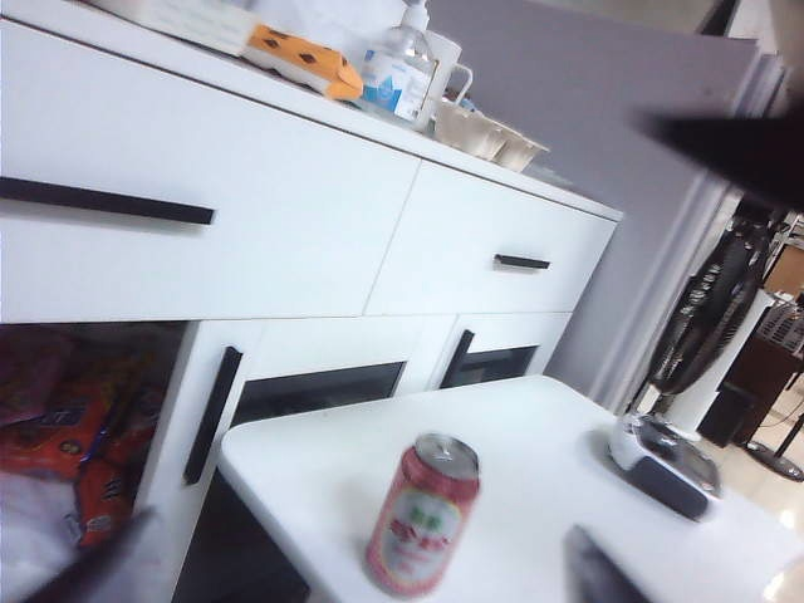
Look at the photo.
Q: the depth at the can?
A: 16.0 inches.
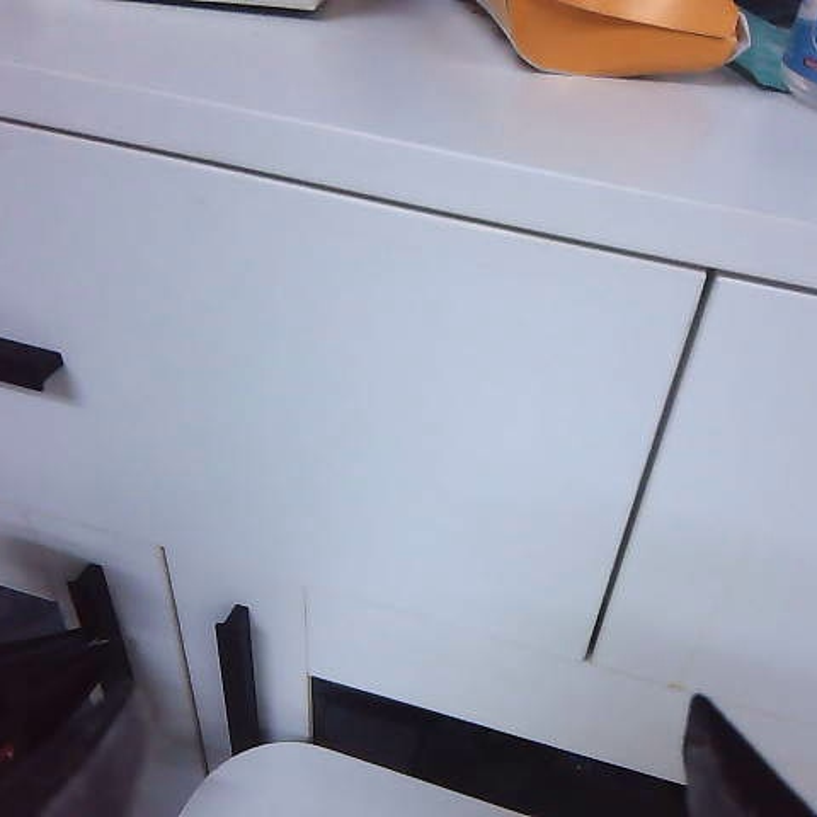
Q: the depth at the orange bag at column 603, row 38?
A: 11.0 inches.
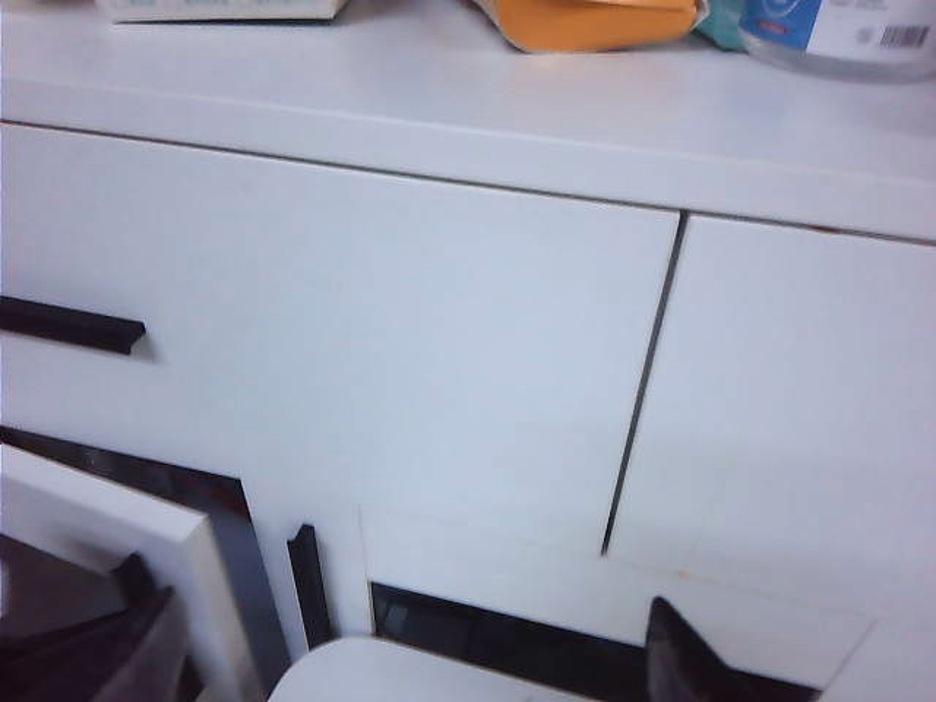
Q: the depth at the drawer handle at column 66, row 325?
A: 11.9 inches.
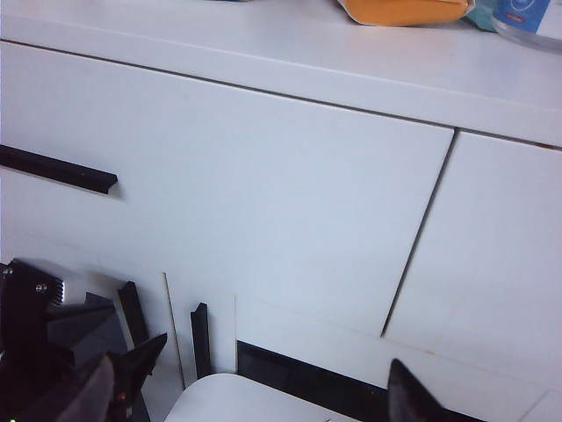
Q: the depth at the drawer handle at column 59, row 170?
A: 12.0 inches.
